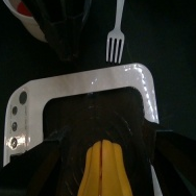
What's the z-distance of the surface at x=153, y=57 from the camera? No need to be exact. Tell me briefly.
About 23 centimetres.
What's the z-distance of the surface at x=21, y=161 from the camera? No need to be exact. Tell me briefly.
About 9 centimetres.
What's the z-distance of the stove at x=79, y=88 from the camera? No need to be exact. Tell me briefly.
About 19 centimetres.
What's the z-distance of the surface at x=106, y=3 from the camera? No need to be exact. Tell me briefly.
About 26 centimetres.
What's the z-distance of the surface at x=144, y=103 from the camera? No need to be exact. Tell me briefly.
About 18 centimetres.
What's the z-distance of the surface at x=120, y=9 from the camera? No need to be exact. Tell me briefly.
About 25 centimetres.
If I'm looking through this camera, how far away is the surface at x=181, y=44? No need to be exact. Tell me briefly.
23 centimetres.
